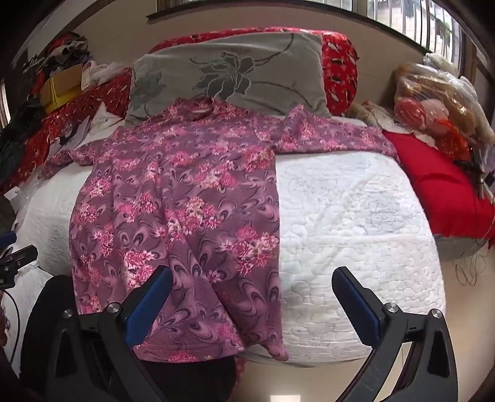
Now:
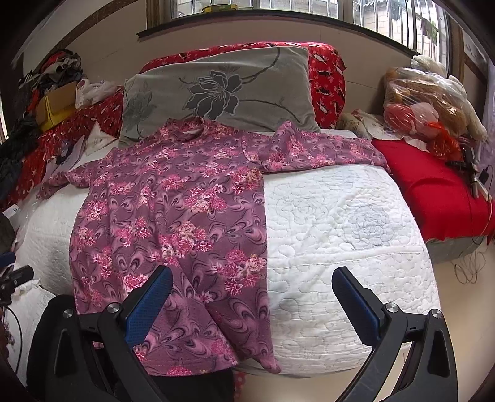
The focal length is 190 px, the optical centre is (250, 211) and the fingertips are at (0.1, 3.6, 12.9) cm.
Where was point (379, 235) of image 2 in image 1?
[390, 222]
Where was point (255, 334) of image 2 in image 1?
[265, 318]
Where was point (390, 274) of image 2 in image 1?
[401, 262]
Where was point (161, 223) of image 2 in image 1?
[168, 197]
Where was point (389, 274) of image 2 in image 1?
[399, 262]
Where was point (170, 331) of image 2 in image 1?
[174, 313]
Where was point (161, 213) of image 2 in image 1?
[169, 188]
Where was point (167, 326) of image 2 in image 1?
[170, 307]
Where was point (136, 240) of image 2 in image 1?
[141, 215]
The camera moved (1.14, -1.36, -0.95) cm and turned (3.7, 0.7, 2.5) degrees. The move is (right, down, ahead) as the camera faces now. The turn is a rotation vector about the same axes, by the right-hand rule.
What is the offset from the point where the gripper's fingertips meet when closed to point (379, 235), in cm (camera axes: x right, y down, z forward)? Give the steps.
Match in image 1: (390, 222)
Lens distortion: too large to triangulate
Depth: about 22.7 cm
Right of the camera: about 18.5 cm
Down from the camera: about 3.4 cm
From the fingertips = (right, down, depth) - fingertips = (18.5, 3.4, 22.7) - (0.1, 3.6, 12.9) = (18.4, -0.2, 9.8) cm
Between the fingers? no
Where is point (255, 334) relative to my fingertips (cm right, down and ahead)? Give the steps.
Match in image 1: (265, 318)
Lens distortion: too large to triangulate
Depth: about 16.6 cm
Right of the camera: about 0.5 cm
Down from the camera: about 12.6 cm
From the fingertips = (right, down, depth) - fingertips = (0.5, 12.6, 16.6) - (0.1, 3.6, 12.9) = (0.4, 9.0, 3.7) cm
Between the fingers? no
